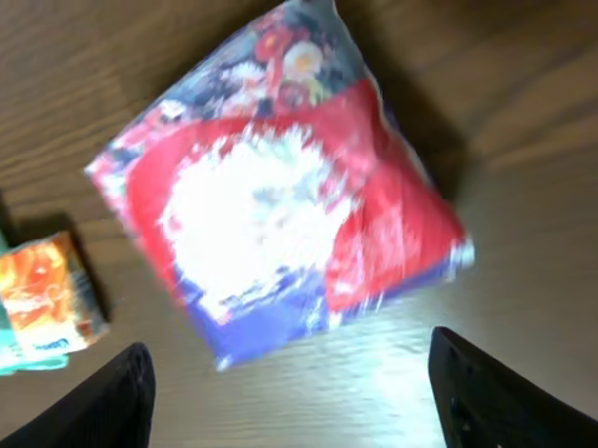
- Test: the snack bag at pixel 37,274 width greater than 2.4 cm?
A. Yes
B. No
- A
